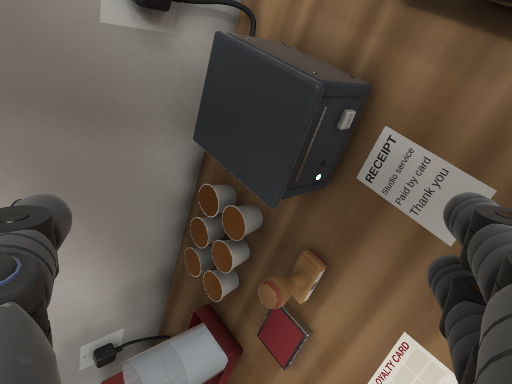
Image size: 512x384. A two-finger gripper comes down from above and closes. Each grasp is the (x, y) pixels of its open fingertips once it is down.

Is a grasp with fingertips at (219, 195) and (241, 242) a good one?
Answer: No

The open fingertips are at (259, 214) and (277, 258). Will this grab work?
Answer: No

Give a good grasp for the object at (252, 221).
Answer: [[242, 194], [257, 243]]

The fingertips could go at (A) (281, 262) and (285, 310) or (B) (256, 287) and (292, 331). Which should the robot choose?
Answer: A

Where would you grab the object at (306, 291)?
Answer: [[268, 272], [300, 306]]

